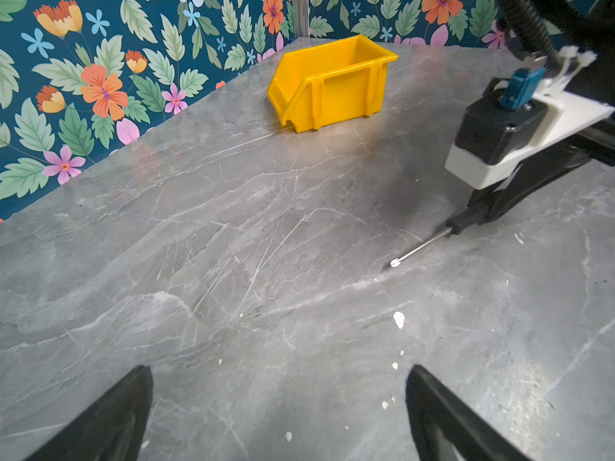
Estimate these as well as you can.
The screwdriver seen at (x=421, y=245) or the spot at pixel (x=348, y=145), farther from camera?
the spot at pixel (x=348, y=145)
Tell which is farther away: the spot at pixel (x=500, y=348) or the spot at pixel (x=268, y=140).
the spot at pixel (x=268, y=140)
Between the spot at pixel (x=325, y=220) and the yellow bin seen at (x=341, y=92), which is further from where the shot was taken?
the yellow bin seen at (x=341, y=92)
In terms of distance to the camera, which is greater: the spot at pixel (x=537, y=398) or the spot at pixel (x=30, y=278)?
the spot at pixel (x=30, y=278)
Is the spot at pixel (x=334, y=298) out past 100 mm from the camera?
yes
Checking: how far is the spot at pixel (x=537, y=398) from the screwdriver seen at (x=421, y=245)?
about 130 mm
